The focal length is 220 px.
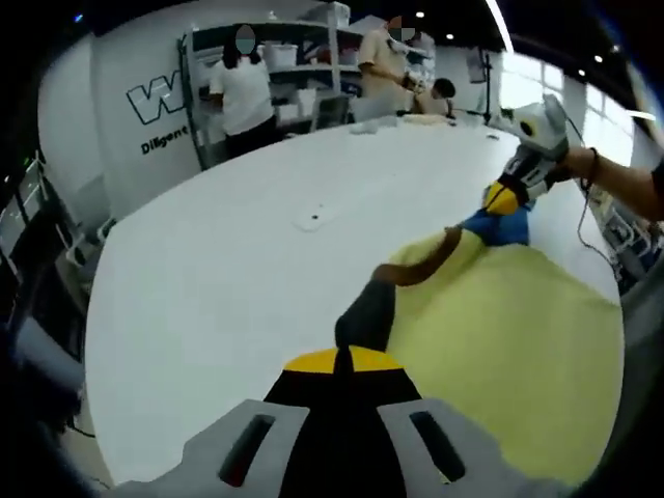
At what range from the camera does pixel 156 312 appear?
21.6 centimetres

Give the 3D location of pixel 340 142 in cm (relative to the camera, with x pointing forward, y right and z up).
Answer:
(72.4, 1.5, 37.8)

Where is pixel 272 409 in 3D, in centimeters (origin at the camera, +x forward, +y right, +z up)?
(5.3, -2.0, -5.0)

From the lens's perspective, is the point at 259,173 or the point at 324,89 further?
the point at 324,89

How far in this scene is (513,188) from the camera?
211mm

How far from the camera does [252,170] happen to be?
57.6 cm

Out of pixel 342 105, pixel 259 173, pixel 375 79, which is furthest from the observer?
pixel 342 105

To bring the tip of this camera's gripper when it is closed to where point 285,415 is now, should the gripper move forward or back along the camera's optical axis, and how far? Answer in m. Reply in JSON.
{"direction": "back", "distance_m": 0.073}

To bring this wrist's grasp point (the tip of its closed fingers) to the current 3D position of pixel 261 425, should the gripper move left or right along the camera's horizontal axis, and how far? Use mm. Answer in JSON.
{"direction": "left", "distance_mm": 21}

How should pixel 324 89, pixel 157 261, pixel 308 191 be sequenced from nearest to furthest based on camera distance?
pixel 157 261 < pixel 308 191 < pixel 324 89

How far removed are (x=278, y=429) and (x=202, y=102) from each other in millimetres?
2562

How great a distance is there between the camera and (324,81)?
8.032 ft

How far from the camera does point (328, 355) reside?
9.7 centimetres

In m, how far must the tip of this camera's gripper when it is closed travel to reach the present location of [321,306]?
0.10

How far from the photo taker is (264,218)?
14.22 inches

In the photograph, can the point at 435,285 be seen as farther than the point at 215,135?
No

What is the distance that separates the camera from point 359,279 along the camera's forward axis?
24.3 centimetres

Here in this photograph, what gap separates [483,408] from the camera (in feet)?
0.36

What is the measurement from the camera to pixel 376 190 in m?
0.41

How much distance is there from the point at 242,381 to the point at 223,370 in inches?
0.91

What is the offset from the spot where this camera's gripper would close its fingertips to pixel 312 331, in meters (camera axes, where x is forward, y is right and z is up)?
(0.074, -0.020, -0.028)

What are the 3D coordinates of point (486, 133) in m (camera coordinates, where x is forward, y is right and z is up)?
(1.049, 0.978, 0.755)

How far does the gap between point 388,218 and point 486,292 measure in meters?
0.18

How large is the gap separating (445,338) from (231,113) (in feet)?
5.33

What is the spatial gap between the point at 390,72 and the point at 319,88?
6.082 feet

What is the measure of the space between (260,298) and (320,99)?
5.973 feet

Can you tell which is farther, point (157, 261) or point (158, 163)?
point (158, 163)
